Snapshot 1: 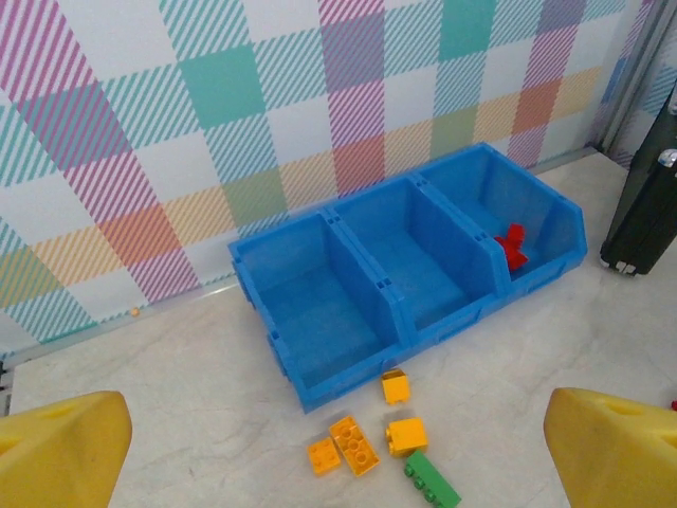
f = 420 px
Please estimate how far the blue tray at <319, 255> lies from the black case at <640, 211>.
17.7 in
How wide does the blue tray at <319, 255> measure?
9.8 in
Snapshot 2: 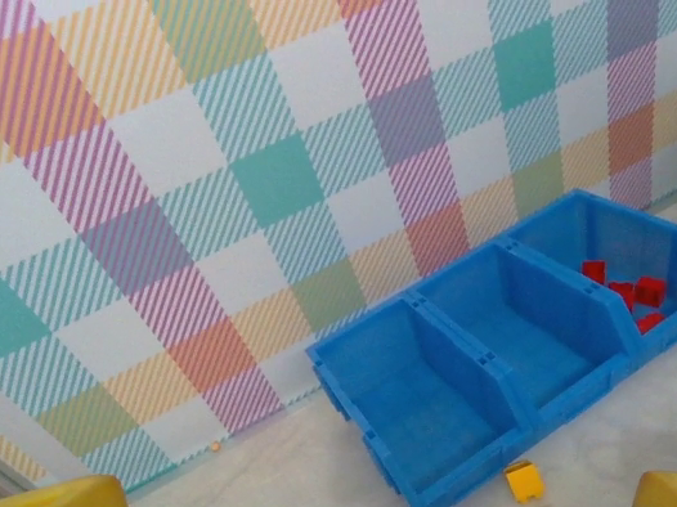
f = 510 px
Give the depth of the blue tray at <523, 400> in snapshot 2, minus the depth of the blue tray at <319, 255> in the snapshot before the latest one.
-5.6 in
